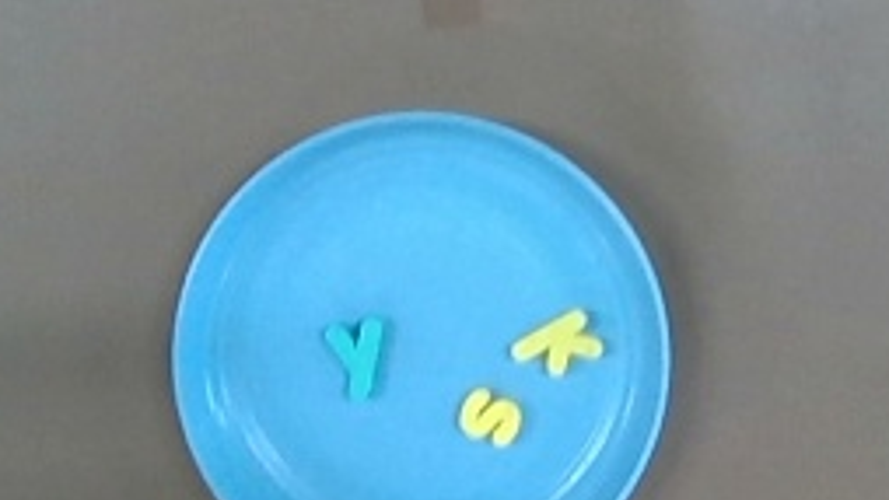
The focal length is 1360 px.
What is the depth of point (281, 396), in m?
0.55
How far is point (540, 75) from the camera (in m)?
0.56
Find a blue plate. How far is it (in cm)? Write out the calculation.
Location: (358, 445)
Edge pixels: (173, 358), (670, 358)
Size in pixels = 670 - 173 = 497 px
True size: about 19.7 cm
Distance = focal length * true size / size in pixels = 1360 * 19.7 / 497 = 53.9 cm
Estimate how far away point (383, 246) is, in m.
0.55
